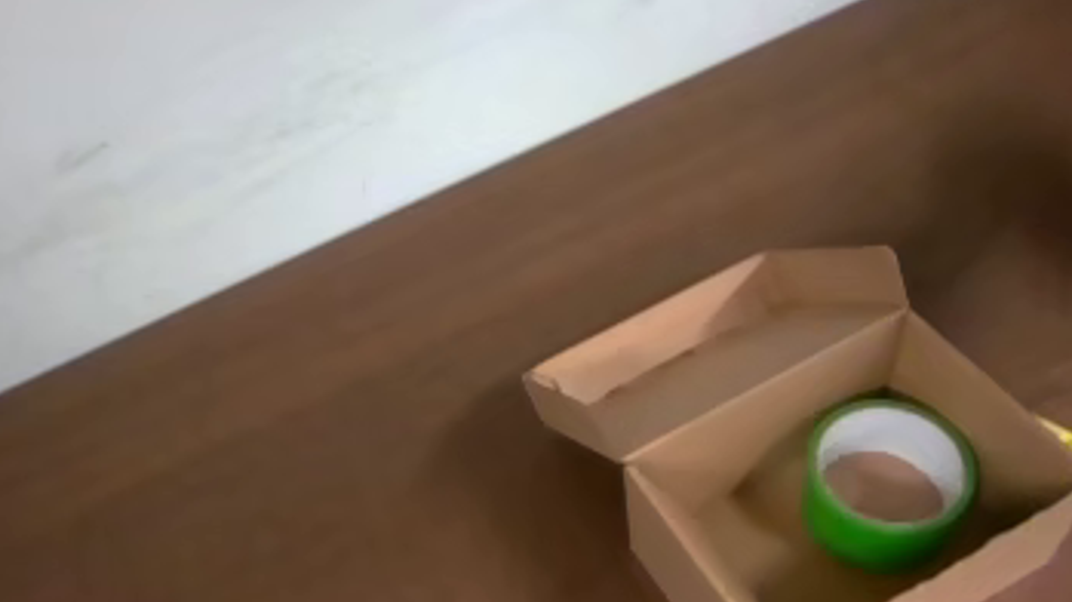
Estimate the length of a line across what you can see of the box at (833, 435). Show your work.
True size ≈ 20.6 cm
Endpoints: (647, 564), (955, 351)
Size in the image = sqrt((955 - 647)^2 + (564 - 351)^2) = 374 px
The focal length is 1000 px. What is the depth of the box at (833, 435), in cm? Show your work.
Distance = focal length * true size / size in the image = 1000 * 20.6 / 374 = 55.1 cm
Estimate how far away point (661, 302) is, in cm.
67.6
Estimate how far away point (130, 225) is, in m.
0.759
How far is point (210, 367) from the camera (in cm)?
78.8
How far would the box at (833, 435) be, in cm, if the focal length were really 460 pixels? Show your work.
Distance = focal length * true size / size in the image = 460 * 20.6 / 374 = 25.3 cm
